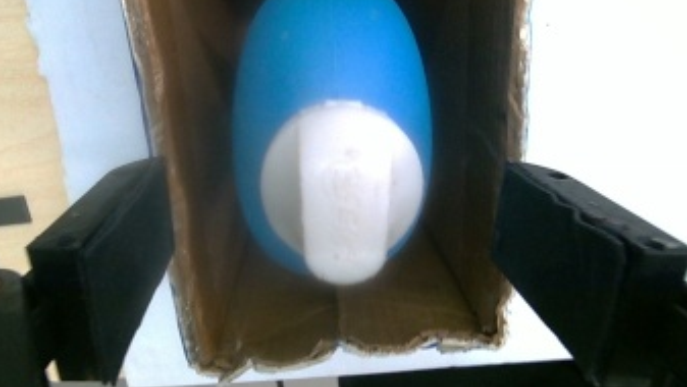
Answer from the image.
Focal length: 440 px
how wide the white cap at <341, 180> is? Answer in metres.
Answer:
0.032 metres
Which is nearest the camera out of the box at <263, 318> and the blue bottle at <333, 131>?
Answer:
The blue bottle
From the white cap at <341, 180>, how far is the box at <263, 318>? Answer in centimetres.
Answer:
9.0 centimetres
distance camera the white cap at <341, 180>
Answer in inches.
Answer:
3.1 inches
